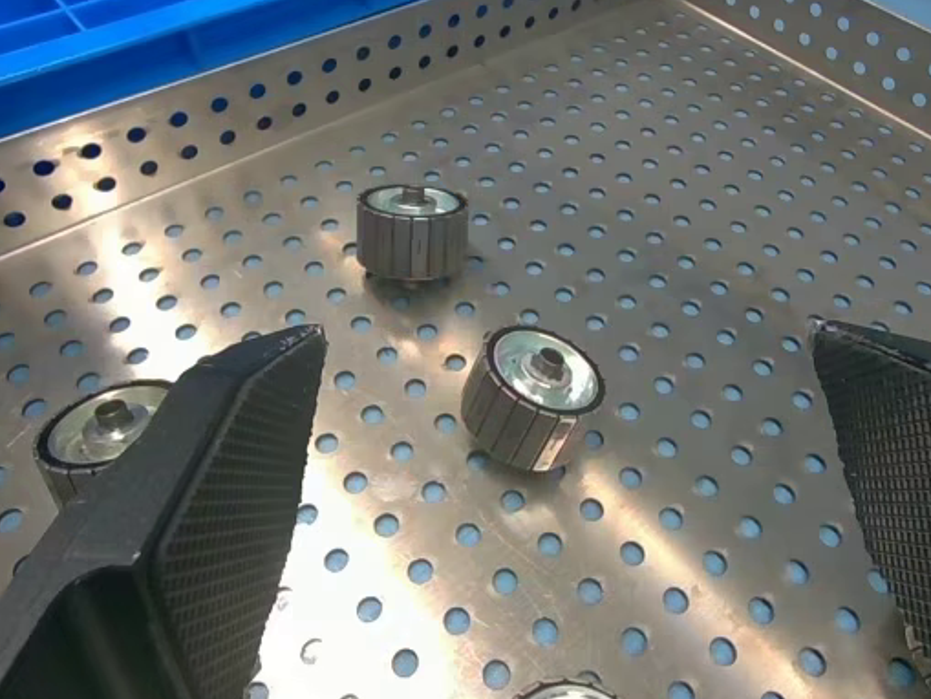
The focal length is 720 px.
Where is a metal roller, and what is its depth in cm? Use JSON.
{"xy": [531, 397], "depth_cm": 19.3}
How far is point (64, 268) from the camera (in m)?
0.253
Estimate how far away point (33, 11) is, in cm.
32.3
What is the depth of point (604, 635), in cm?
18.3
